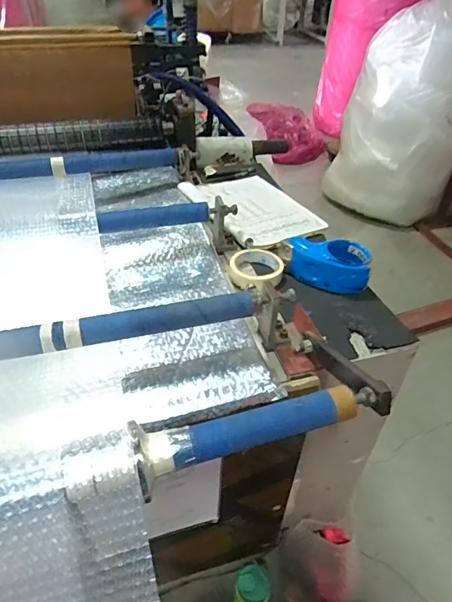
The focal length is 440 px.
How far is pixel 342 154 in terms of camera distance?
2.488 m

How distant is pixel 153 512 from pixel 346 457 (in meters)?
0.363

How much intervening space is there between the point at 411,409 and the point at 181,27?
1210 millimetres

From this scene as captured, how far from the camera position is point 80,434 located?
21.26 inches

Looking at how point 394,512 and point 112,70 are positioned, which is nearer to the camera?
point 112,70

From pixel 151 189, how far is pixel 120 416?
605mm

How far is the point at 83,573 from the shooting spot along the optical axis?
383 millimetres

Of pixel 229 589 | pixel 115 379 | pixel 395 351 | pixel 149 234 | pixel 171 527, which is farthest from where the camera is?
pixel 229 589

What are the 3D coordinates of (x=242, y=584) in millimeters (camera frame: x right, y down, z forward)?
(33, 579, 890)

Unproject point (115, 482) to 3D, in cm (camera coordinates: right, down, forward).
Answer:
(-10.1, 16.6, 39.8)

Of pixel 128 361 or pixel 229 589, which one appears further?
pixel 229 589

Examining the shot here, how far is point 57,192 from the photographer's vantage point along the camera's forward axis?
82.4 cm

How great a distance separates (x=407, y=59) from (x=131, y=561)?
2278 millimetres

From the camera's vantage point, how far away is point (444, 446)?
126.5 cm

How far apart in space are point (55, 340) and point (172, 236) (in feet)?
1.248

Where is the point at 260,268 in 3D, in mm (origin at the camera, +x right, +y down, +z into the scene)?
(64, -60, 812)

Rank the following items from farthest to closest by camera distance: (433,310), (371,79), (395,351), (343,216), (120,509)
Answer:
1. (343,216)
2. (371,79)
3. (433,310)
4. (395,351)
5. (120,509)

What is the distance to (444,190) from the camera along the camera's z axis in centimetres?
231.0

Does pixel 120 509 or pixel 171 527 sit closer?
pixel 120 509

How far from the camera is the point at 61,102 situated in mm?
1117

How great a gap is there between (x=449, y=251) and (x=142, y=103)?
177.3cm

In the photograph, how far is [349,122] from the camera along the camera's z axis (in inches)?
93.84

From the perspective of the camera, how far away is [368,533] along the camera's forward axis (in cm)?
116.6
